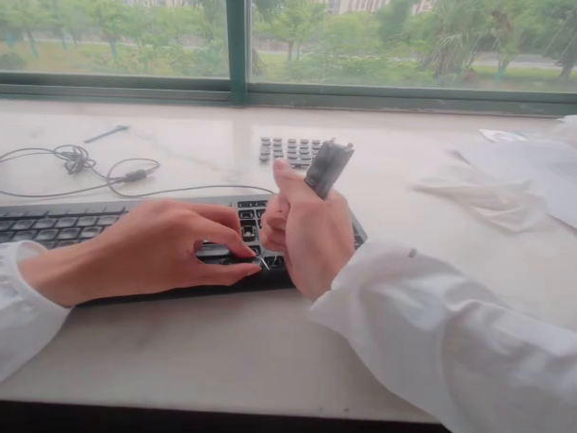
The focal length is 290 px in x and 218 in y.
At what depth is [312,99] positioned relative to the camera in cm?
72.5

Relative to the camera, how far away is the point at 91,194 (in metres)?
0.348

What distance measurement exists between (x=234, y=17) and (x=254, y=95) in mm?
230

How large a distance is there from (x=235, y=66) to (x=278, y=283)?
65.0cm

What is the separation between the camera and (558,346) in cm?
17.5

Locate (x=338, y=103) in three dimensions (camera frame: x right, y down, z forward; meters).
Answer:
(0.135, -0.397, 0.731)

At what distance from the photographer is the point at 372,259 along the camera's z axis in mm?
183

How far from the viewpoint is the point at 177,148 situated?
1.550ft

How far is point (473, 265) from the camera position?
0.958 ft

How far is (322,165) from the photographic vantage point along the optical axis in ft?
0.667

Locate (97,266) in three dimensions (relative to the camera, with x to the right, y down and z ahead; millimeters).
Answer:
(-123, 41, 191)

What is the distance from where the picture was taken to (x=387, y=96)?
28.84 inches

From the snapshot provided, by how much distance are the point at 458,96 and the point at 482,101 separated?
7.3 centimetres

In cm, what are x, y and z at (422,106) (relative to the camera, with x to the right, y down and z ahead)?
(36.2, -39.1, 75.0)

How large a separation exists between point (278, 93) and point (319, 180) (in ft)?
2.132

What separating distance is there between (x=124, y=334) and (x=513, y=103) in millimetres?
1029

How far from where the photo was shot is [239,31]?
0.535 meters
